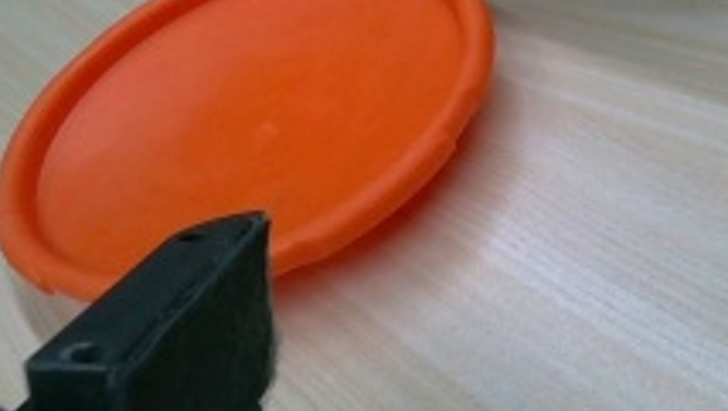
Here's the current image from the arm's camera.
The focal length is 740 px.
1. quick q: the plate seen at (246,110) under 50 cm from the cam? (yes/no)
Yes.
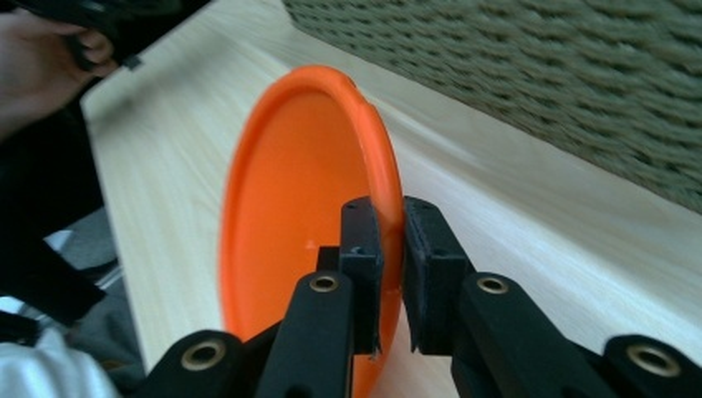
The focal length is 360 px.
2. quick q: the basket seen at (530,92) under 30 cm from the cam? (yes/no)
Yes.
